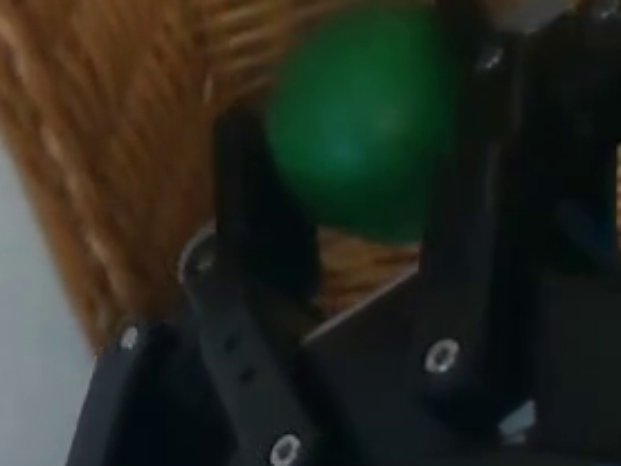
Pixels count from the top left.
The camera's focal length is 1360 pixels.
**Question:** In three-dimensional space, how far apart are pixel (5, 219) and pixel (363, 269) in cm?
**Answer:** 9.0 cm

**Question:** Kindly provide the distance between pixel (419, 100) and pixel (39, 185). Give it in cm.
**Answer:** 7.5 cm

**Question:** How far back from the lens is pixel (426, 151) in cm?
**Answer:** 23.2 cm

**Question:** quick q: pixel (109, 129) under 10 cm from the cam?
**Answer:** No

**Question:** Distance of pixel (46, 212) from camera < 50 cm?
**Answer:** Yes

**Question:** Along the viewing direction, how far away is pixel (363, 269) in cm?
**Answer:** 33.9 cm

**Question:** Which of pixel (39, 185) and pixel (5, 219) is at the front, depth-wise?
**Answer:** Pixel (39, 185)

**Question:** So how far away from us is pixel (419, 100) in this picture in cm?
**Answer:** 23.2 cm

